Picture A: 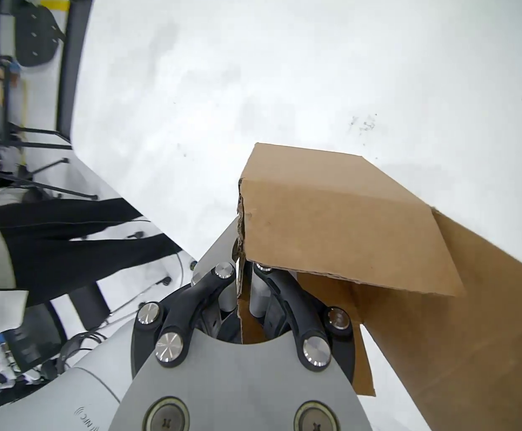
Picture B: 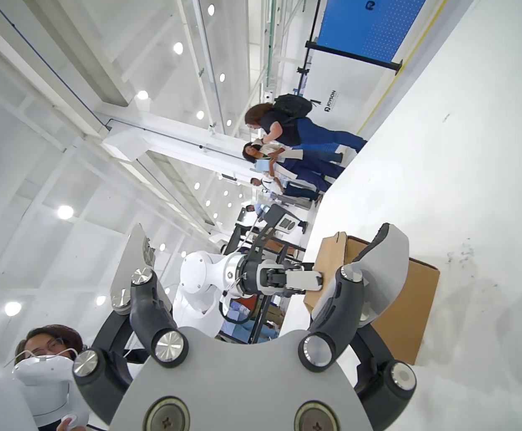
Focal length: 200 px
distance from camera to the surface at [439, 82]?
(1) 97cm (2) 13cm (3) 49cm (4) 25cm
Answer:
(4) 25cm
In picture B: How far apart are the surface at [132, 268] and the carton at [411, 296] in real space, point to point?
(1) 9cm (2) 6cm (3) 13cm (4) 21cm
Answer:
(4) 21cm
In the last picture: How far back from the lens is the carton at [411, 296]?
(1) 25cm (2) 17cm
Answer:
(2) 17cm
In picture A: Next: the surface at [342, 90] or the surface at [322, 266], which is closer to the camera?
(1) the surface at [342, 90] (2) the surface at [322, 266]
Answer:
(2) the surface at [322, 266]
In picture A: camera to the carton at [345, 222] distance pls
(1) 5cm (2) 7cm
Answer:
(2) 7cm
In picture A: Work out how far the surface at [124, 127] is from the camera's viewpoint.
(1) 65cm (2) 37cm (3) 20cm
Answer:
(2) 37cm
